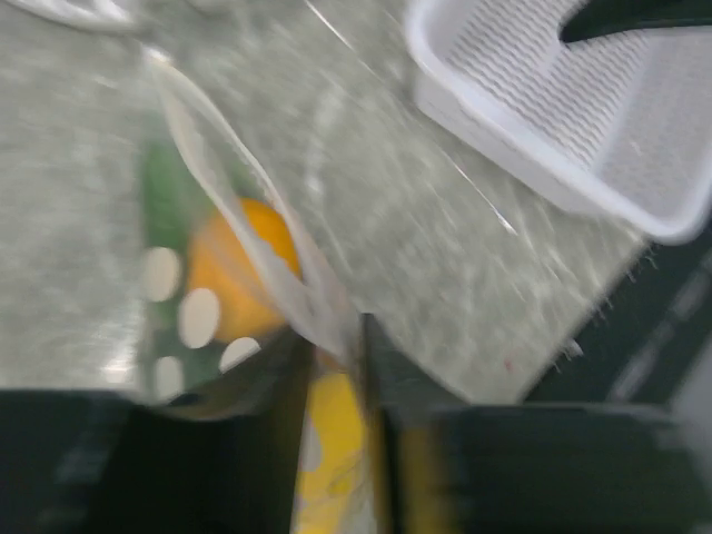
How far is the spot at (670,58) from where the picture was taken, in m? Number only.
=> 0.434
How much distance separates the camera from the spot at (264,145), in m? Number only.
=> 0.360
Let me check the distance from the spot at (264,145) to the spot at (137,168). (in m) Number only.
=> 0.100
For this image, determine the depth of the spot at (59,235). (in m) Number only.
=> 0.318
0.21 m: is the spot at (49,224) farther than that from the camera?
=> yes
